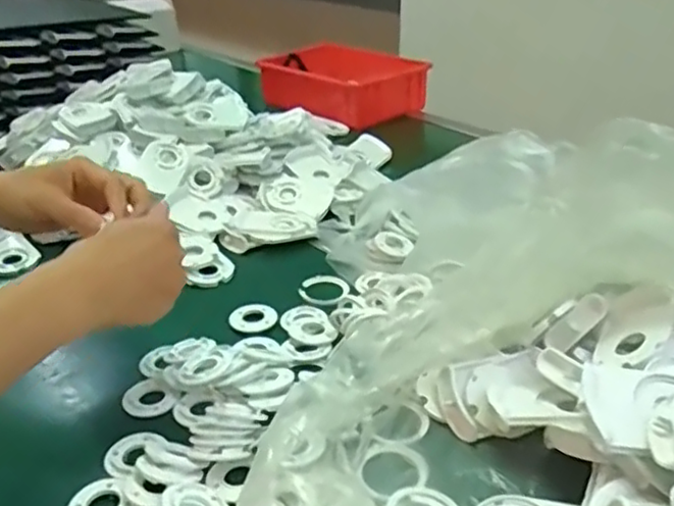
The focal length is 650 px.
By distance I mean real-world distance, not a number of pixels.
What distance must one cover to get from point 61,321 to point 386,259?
15.81 inches

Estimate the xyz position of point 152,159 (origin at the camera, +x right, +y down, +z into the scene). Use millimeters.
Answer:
(-233, -118, 826)

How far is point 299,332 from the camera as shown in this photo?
0.606 metres

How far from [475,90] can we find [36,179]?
1.513m

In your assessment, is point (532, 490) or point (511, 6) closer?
point (532, 490)

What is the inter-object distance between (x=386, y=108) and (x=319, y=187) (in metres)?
0.431

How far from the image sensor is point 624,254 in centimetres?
48.9

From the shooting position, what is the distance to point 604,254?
1.608 feet

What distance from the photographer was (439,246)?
0.621 m

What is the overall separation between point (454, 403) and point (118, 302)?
0.255 metres

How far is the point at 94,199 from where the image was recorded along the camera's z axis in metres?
0.544

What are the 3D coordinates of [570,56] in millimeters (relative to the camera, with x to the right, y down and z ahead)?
(619, -520, 1734)

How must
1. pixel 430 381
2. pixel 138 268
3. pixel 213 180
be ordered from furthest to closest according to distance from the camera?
pixel 213 180
pixel 430 381
pixel 138 268

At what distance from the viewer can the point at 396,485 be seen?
438mm

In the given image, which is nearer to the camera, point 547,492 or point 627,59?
point 547,492

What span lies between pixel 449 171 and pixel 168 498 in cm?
47.7

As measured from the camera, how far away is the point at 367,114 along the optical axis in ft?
4.016

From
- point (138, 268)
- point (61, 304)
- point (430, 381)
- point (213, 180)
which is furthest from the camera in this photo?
point (213, 180)

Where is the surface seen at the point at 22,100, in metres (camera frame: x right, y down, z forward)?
(-0.526, -0.255, 1.098)

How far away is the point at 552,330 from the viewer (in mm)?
518

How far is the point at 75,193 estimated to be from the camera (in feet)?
1.752

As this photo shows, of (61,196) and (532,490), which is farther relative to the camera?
(61,196)

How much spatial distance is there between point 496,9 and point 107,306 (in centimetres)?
157.2
